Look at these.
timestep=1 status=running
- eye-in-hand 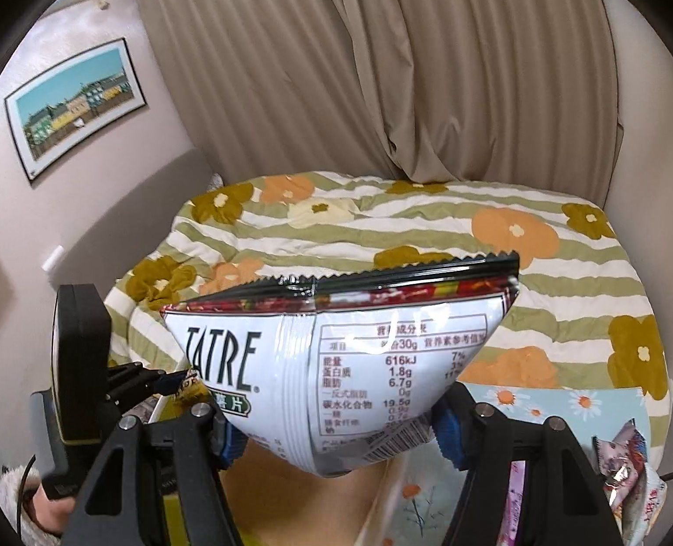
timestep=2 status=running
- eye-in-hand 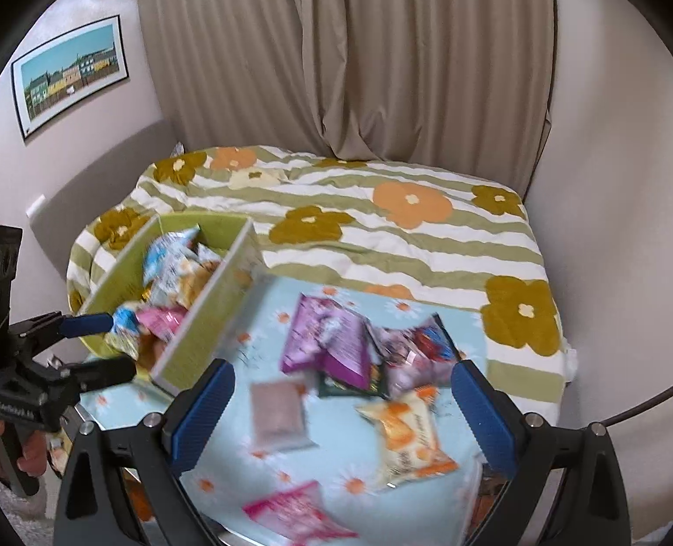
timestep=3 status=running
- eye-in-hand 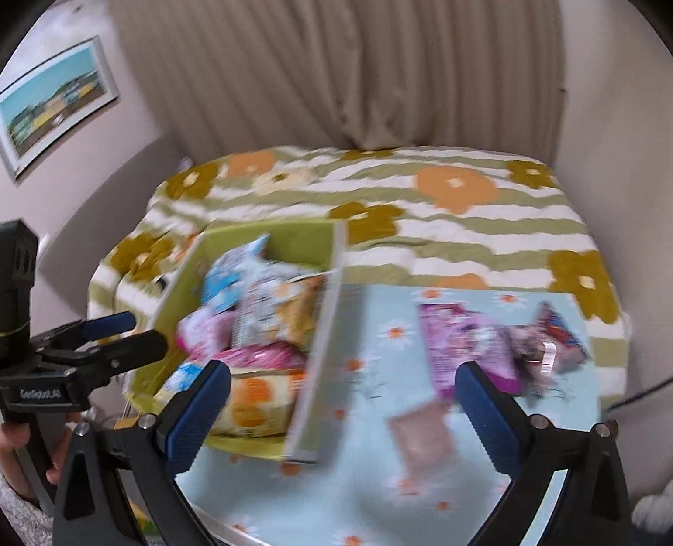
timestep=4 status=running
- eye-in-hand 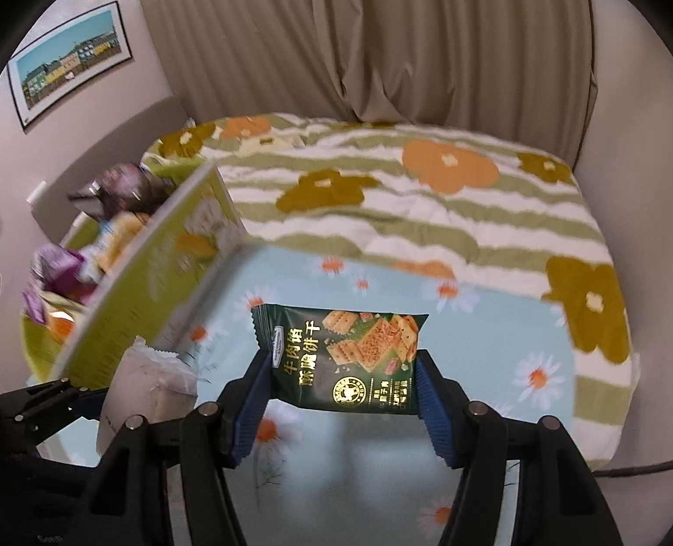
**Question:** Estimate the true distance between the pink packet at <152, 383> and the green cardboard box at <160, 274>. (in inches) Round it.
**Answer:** Close to 6 inches.

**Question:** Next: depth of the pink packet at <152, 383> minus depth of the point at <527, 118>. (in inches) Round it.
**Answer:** Depth difference is -28 inches.

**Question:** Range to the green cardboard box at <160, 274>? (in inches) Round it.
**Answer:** I'd estimate 8 inches.

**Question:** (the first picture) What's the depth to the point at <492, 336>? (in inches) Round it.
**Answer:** About 20 inches.

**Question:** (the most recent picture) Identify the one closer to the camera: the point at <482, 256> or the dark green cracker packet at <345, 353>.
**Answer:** That would be the dark green cracker packet at <345, 353>.

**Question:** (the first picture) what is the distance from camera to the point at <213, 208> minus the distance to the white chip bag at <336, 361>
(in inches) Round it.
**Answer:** It's 38 inches deeper.

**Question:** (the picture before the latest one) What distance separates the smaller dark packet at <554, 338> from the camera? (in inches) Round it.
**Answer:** Maybe 9 inches.

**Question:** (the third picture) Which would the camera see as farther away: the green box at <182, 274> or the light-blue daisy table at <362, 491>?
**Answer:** The green box, I'd say.

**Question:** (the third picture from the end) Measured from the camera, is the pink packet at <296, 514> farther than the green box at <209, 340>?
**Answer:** Nope

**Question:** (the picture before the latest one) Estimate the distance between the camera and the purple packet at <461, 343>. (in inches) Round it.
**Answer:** About 10 inches.

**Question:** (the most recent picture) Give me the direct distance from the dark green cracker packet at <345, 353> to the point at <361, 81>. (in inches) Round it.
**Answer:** It's about 43 inches.

